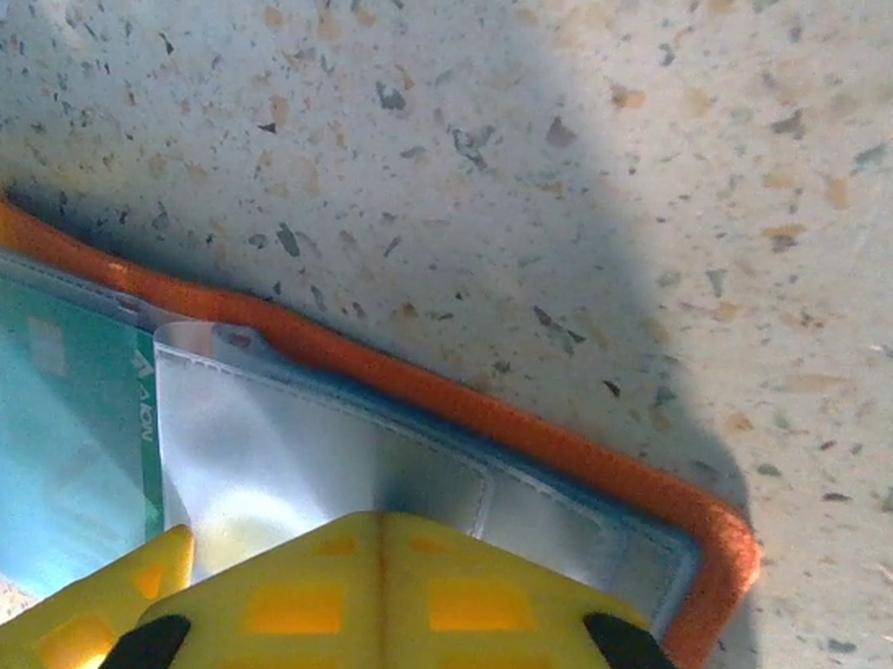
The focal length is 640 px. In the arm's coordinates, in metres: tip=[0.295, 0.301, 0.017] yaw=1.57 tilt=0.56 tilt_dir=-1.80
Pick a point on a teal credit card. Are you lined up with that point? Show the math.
Teal credit card: pixel (52, 376)
Where the gripper would land: (408, 519)
Gap right in the picture ≈ -0.069 m
Gap up in the picture ≈ 0.013 m
Picture right, in the arm's axes = (cos(yaw), sin(yaw)) = (cos(1.57), sin(1.57)) = (0.001, 1.000)
Picture up, in the arm's axes = (-sin(yaw), cos(yaw)) = (-1.000, 0.001)
Move = gap right × picture right + gap up × picture up = -0.069 × (0.001, 1.000) + 0.013 × (-1.000, 0.001) = (-0.013, -0.069) m
Target = tip + move = (0.295, 0.301) + (-0.013, -0.069) = (0.282, 0.232) m
Distance to move = √((-0.013)² + (-0.069)²) = 0.070 m
Lined up (within 0.02 m)? 0.070 ≥ 0.02, so no
